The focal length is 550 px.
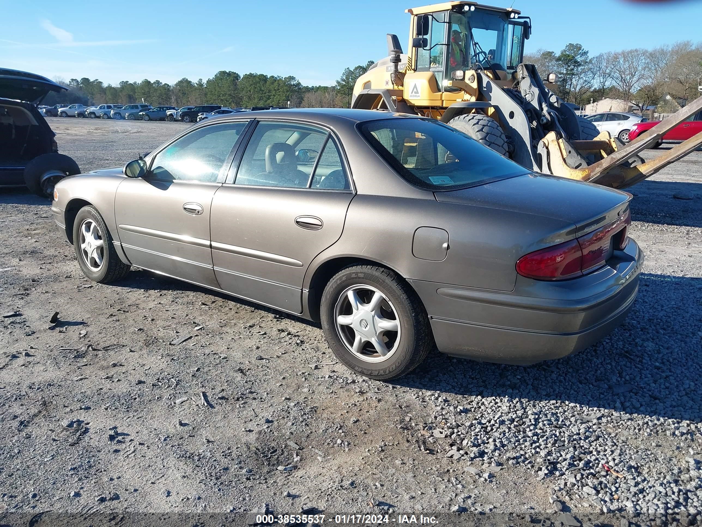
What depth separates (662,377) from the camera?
339 cm

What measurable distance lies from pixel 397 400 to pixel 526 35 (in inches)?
351

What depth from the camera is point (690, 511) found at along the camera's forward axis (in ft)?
7.50

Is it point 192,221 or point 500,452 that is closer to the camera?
point 500,452

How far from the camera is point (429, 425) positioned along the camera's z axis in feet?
9.68

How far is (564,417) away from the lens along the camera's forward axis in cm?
300

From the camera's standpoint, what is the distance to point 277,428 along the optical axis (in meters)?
2.92

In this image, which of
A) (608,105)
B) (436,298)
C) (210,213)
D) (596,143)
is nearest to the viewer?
(436,298)

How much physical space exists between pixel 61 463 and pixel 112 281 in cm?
282

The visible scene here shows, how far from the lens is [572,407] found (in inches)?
122

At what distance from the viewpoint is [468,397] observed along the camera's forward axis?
3.21 meters

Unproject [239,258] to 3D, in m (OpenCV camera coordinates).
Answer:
(-0.81, -0.04, 3.95)

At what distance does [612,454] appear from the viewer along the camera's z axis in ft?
8.79

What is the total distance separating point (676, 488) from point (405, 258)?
1677mm

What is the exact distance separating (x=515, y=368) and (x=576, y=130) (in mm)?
6671

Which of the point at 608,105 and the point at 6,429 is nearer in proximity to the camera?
the point at 6,429

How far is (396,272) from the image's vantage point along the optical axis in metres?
3.21

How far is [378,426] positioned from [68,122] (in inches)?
2035

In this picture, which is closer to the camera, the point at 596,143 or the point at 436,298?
the point at 436,298

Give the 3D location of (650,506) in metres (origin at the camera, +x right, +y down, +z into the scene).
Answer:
(1.27, 1.03, 2.32)

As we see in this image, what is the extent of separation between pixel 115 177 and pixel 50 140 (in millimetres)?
6801

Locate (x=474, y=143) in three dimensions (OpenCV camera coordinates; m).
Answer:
(0.94, -0.91, 4.16)

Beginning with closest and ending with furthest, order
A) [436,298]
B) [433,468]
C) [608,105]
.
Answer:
1. [433,468]
2. [436,298]
3. [608,105]
